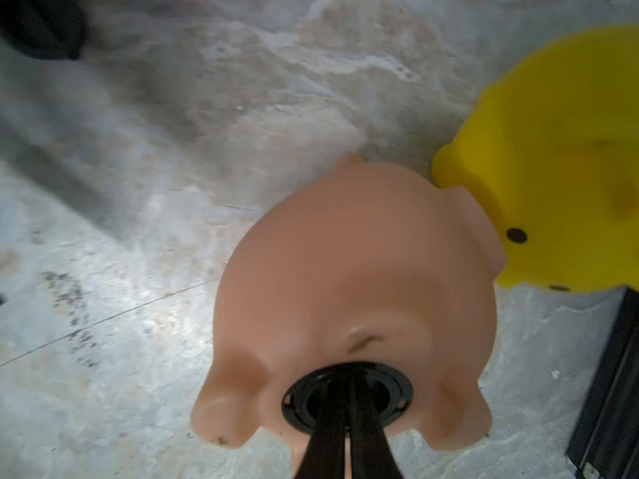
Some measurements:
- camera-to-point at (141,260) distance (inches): 6.5
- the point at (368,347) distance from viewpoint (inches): 3.1
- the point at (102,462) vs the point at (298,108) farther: point at (102,462)
